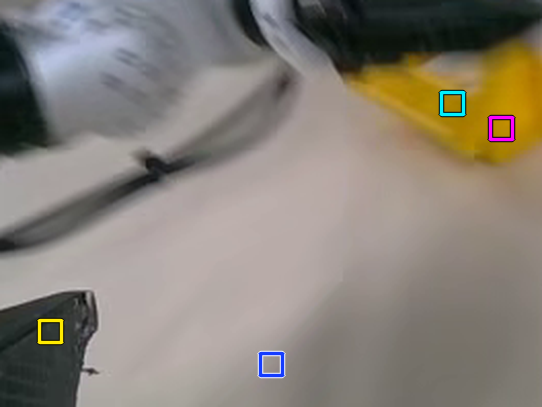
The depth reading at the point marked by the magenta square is 16 inches.
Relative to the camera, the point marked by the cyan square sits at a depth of 16 inches.
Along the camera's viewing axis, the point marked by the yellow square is 4 inches out.
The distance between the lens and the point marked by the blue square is 15 inches.
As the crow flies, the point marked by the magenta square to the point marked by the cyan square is 1 inch.
